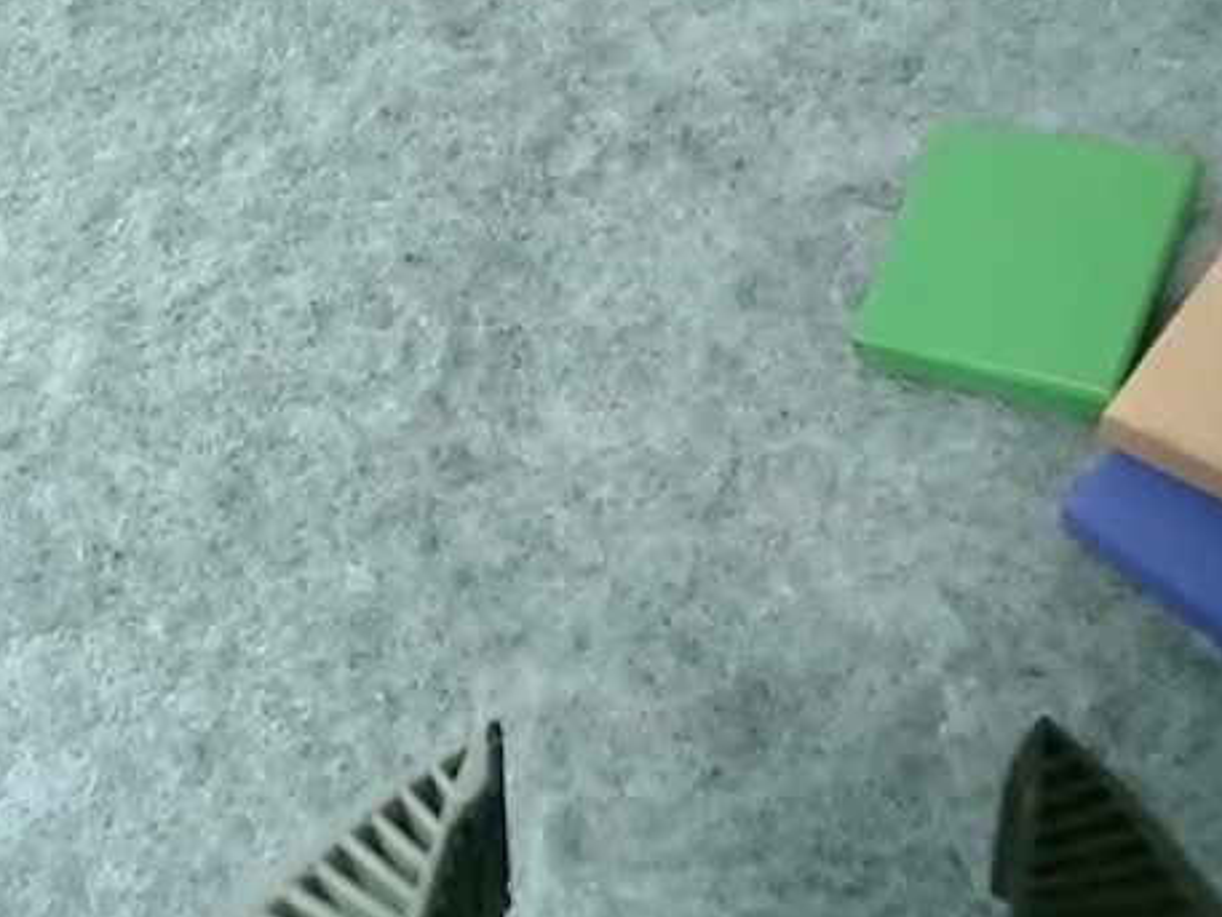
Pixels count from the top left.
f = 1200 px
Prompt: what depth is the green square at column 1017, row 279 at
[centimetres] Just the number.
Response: 16.2

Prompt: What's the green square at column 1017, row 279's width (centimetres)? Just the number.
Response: 3.5

